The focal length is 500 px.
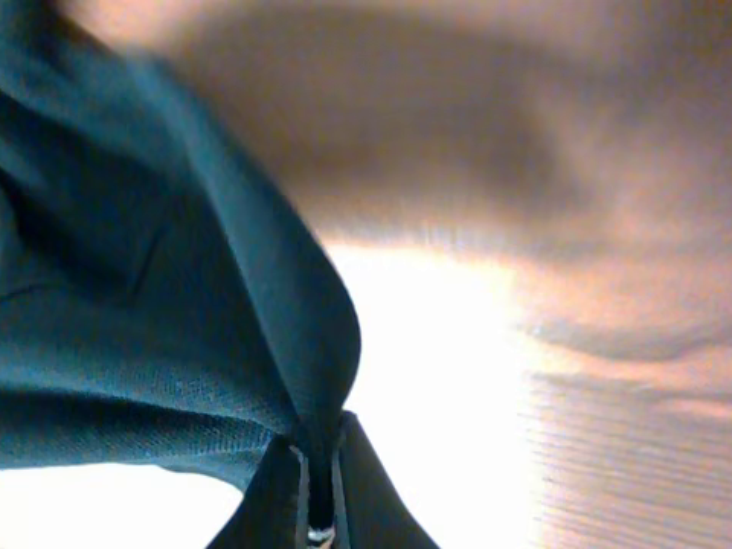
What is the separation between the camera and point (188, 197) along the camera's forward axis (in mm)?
194

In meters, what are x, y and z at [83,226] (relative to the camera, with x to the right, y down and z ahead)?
(-0.124, -0.021, 0.205)

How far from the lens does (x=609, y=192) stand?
0.166m

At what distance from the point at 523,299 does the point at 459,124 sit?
65mm

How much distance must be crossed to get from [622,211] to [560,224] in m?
0.019

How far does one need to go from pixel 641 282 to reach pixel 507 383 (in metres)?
0.056

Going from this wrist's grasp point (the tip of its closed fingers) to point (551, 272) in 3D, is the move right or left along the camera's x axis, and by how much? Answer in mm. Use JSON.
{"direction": "right", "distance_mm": 72}

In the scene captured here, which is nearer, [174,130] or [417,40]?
[417,40]

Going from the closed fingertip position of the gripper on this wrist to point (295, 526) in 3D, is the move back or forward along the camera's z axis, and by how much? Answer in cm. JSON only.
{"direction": "back", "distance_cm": 3.7}

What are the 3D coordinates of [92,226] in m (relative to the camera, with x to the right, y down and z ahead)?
(-0.119, -0.021, 0.204)

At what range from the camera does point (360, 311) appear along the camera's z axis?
0.195m

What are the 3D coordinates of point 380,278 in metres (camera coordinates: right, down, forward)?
(0.005, 0.001, 0.191)

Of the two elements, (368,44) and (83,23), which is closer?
(368,44)

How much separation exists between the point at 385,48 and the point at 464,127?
39 mm

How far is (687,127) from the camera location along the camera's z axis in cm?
15.7

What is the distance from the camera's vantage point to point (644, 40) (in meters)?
0.155

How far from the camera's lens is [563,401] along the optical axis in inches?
7.25

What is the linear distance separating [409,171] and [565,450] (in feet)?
0.382

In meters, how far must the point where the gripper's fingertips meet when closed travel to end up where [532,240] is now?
0.114

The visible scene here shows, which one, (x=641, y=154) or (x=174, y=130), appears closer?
(x=641, y=154)

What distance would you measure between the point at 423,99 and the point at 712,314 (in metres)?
0.116

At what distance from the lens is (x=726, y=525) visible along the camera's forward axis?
0.180m

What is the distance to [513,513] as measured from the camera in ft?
0.651

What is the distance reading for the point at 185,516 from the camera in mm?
243

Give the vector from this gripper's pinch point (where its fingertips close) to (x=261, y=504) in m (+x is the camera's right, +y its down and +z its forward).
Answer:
(-0.003, -0.006, -0.034)
